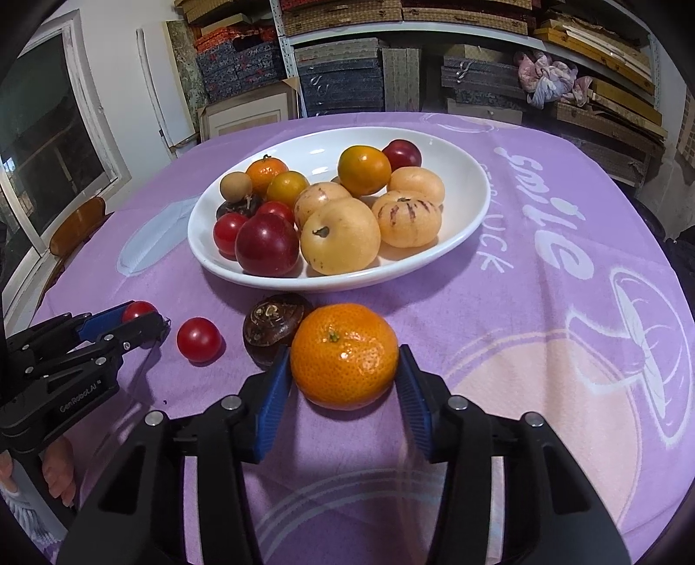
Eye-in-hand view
In this wrist-camera image, is the dark brown fruit @ <247, 207> farther from the camera than the orange @ <343, 353> or closer to it?
farther

As the camera sees it, how much left or right, up or down, and forward or back does the plate @ <315, 154> need to travel to get to the orange @ <343, 353>? Give it in millimeters.
right 33, then down 181, then back 189

To get to the dark brown fruit @ <247, 207>, does the orange @ <343, 353> need to travel up or down in the frame?
up

At a 60 mm opening, is the orange @ <343, 353> narrow enough for the gripper fingers?
Yes.

